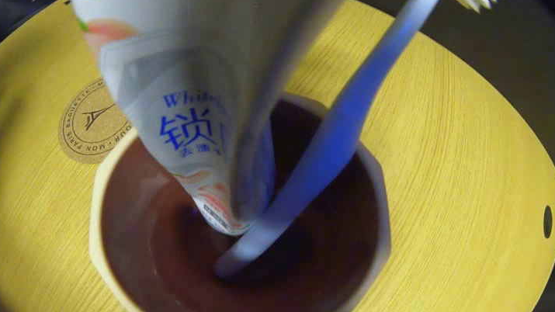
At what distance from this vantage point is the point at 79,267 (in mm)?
115

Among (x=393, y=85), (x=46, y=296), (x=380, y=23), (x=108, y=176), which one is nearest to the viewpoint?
(x=108, y=176)

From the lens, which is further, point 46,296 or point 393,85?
point 393,85

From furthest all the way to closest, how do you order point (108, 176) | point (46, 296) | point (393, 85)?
1. point (393, 85)
2. point (46, 296)
3. point (108, 176)

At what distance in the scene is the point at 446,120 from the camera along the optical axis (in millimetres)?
197

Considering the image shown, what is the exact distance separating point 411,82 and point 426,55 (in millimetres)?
76

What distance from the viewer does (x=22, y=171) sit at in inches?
5.24

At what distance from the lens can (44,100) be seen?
0.536ft

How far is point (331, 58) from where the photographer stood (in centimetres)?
20.6

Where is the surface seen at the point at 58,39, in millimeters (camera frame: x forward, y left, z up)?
(202, 277, 192)

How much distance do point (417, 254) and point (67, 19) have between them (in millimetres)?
531

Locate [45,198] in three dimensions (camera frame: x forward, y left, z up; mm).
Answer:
(129, 177, -33)

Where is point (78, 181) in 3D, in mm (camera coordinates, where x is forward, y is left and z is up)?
(139, 143, -18)

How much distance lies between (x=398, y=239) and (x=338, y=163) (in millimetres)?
130

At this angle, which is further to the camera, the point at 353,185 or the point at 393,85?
the point at 393,85

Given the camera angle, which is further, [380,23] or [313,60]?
[380,23]

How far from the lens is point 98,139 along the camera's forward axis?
0.503 feet

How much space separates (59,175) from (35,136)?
0.065 metres

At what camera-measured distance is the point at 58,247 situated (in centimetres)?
11.7

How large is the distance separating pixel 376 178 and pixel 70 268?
0.635 feet

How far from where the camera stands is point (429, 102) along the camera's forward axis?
0.202 m

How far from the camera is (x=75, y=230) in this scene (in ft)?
0.410

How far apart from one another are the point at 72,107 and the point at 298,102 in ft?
0.674
